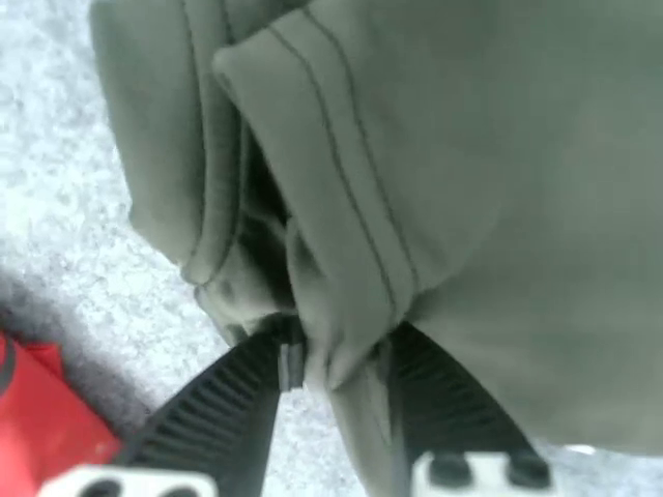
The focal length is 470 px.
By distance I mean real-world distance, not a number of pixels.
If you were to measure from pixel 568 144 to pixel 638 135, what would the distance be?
0.059 ft

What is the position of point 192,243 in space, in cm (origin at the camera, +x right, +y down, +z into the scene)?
(-3.6, -0.1, 12.4)

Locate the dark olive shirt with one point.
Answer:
[477, 176]

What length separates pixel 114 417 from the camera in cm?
16.5

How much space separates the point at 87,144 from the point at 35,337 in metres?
0.07

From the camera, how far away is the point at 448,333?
5.81 inches

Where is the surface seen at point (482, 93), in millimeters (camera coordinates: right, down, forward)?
(38, -39, 117)

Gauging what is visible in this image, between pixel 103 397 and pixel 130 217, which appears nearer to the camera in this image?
pixel 130 217

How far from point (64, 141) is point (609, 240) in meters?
0.15

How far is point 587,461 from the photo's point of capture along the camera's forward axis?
0.630ft

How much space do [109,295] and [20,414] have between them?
0.124ft

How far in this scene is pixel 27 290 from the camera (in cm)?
13.8

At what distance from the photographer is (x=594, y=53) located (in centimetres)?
11.3

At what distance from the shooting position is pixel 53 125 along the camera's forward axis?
0.379 ft

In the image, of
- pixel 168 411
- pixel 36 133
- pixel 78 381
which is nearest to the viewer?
pixel 168 411

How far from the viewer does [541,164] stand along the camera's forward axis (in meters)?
0.12

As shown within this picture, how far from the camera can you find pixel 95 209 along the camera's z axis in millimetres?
127

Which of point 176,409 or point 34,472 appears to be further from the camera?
point 34,472
